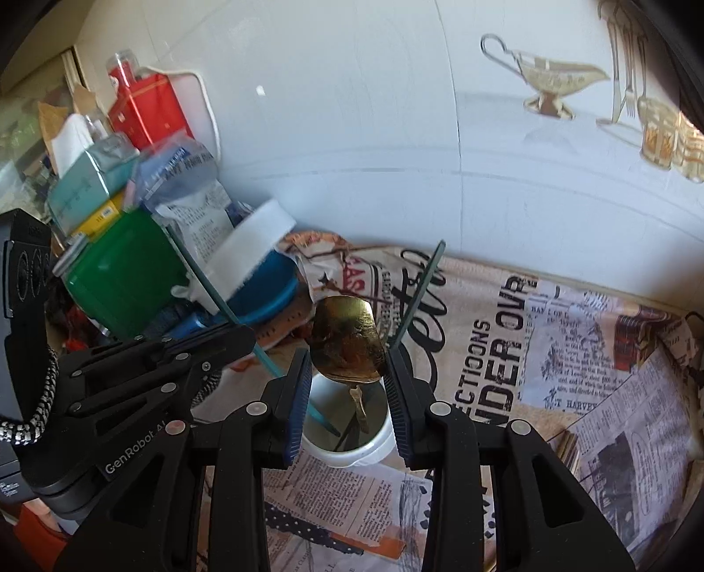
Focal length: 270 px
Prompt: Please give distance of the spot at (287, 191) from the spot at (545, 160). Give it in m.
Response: About 0.36 meters apart.

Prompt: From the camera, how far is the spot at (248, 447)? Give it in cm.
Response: Looks like 6 centimeters.

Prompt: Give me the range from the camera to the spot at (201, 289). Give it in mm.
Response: Roughly 297 millimeters.

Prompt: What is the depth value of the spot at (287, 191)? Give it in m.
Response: I'd say 0.40 meters.

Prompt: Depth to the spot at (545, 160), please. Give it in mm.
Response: 199 millimeters from the camera.

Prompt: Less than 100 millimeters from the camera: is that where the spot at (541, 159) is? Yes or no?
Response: No.

